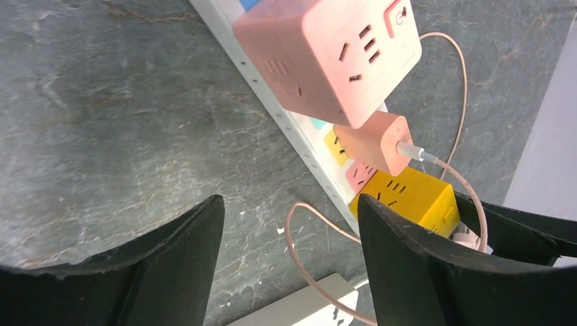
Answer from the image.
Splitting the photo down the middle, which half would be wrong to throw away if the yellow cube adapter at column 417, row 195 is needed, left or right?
right
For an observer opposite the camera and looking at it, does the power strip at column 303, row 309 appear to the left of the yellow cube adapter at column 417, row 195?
no
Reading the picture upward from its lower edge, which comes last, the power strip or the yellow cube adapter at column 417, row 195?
the yellow cube adapter
